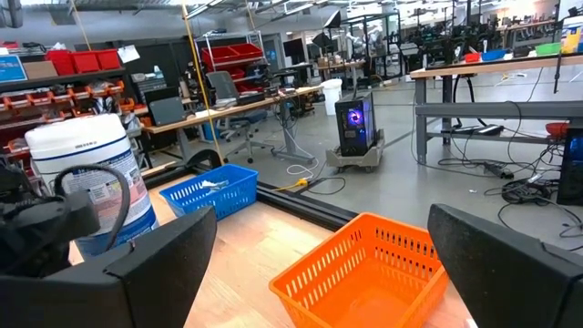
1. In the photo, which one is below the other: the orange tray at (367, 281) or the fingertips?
the orange tray at (367, 281)
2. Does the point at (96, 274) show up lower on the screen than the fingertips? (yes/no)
yes
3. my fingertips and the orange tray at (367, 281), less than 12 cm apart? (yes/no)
no
